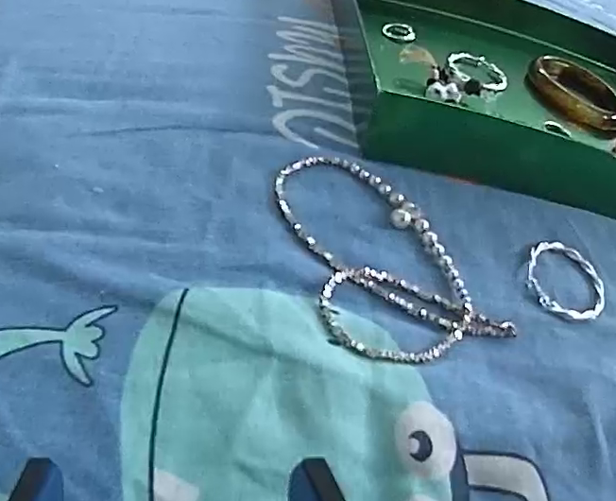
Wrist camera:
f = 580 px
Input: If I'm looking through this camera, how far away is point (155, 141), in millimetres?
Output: 237 millimetres
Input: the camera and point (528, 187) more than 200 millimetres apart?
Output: yes
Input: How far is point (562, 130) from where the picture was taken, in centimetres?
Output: 31.6 centimetres
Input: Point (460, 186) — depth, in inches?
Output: 10.2 inches
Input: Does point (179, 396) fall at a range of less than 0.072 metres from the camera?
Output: no
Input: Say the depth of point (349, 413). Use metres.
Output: 0.172 metres
